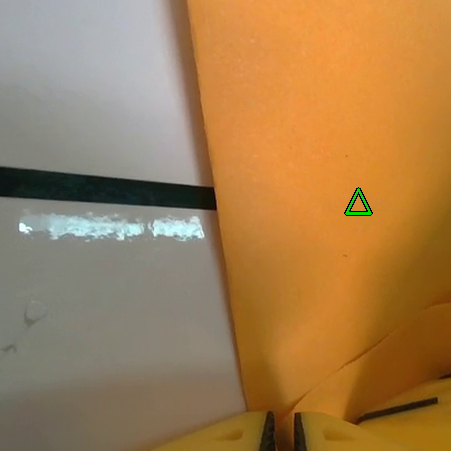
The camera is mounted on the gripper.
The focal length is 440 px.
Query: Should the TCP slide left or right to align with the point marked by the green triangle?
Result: Right.
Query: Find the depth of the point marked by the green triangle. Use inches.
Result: Approx. 3.9 inches.
